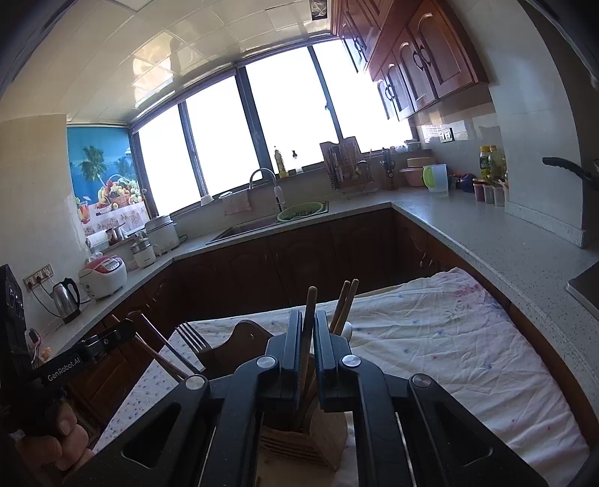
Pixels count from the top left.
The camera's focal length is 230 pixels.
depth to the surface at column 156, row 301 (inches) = 46.6
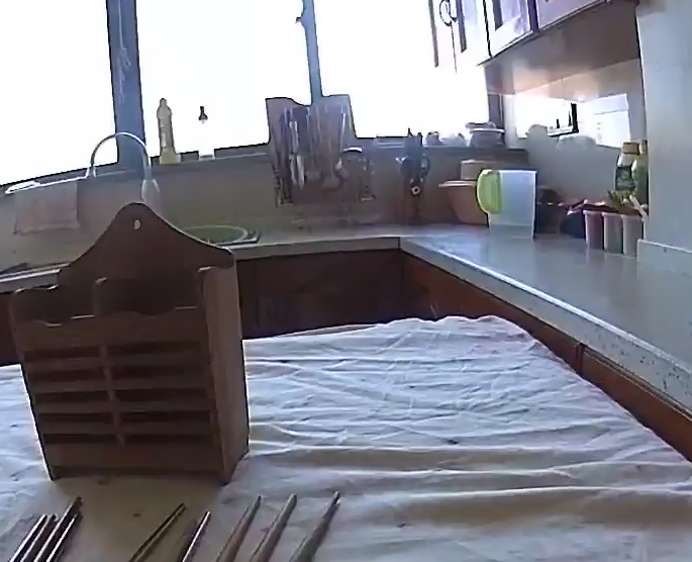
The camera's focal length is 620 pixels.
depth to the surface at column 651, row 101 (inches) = 36.9
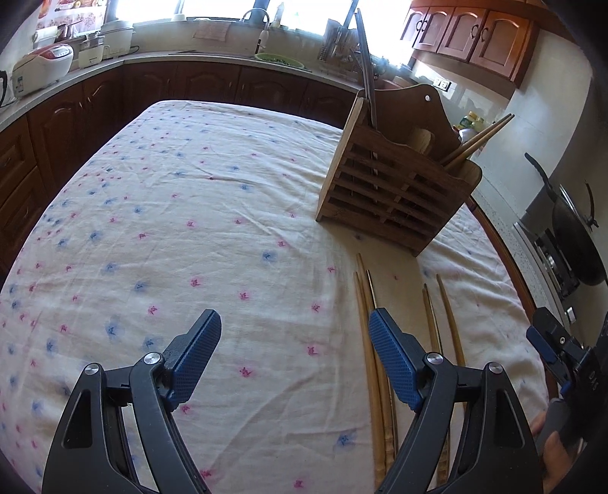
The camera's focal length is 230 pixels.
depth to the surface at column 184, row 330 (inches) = 5.6
